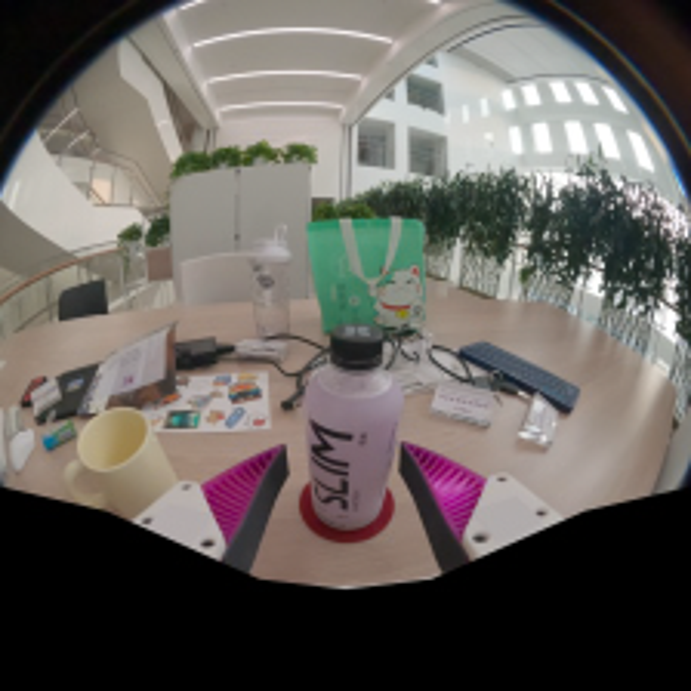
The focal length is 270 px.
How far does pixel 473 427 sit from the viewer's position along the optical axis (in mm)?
326

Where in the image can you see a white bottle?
(350, 451)

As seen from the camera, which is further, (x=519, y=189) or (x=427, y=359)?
(x=519, y=189)

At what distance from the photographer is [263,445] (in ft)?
0.948

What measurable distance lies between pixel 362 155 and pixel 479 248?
4355 mm

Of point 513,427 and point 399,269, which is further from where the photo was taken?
point 399,269

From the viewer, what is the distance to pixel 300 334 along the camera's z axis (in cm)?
61.5

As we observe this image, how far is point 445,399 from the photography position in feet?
1.213

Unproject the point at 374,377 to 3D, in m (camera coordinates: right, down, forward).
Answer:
(0.016, 0.019, 0.152)

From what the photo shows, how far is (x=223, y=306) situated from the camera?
829 mm

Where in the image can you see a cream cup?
[118,451]

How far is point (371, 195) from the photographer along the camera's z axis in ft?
14.554

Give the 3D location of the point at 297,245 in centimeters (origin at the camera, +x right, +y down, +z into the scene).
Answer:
(-53.1, -105.8, 272.5)

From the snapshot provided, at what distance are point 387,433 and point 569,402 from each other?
40.3 cm

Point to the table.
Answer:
[587,347]

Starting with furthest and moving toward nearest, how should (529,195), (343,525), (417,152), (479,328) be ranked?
(417,152) → (529,195) → (479,328) → (343,525)

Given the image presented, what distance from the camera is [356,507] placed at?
175mm

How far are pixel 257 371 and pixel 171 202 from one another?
9.593 feet

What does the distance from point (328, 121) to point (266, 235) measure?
17.305 feet

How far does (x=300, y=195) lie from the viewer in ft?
8.316
